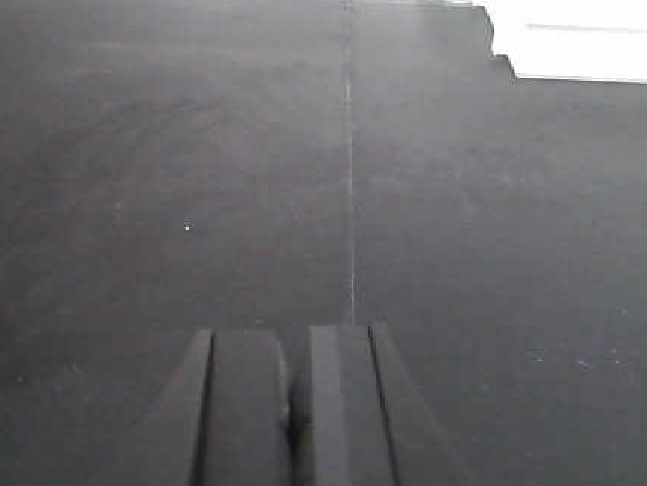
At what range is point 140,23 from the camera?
0.664 m

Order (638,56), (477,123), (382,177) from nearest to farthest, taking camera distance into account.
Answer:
1. (382,177)
2. (477,123)
3. (638,56)

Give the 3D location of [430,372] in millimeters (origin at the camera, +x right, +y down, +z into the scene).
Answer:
(47, 56, 331)

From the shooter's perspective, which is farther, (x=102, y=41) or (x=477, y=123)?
(x=102, y=41)

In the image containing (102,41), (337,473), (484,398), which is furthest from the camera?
(102,41)

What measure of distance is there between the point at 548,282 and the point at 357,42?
1.114 feet

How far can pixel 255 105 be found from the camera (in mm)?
537

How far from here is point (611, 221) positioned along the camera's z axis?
43.9 centimetres

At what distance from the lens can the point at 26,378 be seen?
31.2cm

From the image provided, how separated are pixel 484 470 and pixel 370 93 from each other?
1.119 ft

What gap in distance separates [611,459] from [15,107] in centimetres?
43.2

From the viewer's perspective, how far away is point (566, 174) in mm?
479

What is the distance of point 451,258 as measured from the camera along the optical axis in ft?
1.307

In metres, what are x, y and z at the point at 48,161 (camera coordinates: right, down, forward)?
(-0.173, -0.051, 0.457)

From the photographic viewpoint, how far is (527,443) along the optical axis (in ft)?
0.998

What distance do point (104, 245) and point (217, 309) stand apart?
8.1 centimetres

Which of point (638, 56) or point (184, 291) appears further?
point (638, 56)

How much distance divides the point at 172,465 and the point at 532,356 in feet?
0.933

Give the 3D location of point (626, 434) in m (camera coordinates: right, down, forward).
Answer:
(0.121, 0.076, 0.312)

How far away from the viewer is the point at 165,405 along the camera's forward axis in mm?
95

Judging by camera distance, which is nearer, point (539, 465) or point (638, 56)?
point (539, 465)

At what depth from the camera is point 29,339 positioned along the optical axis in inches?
13.03
